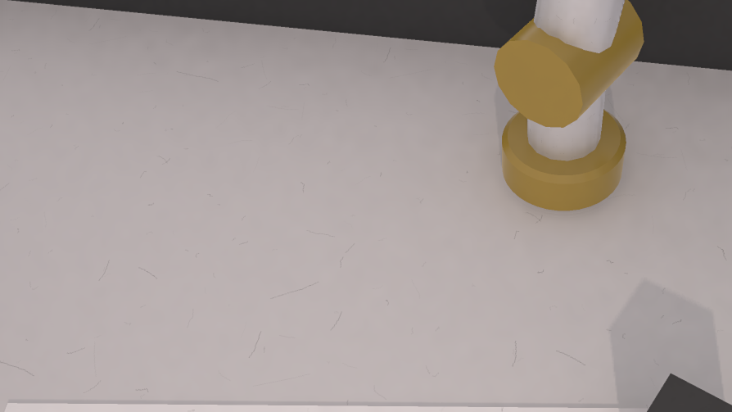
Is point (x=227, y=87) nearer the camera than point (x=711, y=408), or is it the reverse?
point (x=711, y=408)

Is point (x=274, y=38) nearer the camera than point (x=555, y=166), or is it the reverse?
point (x=555, y=166)

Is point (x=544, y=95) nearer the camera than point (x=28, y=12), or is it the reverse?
point (x=544, y=95)

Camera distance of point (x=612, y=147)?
0.566 metres

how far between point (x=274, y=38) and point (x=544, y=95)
0.313 metres

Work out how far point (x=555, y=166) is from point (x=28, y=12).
0.553 metres

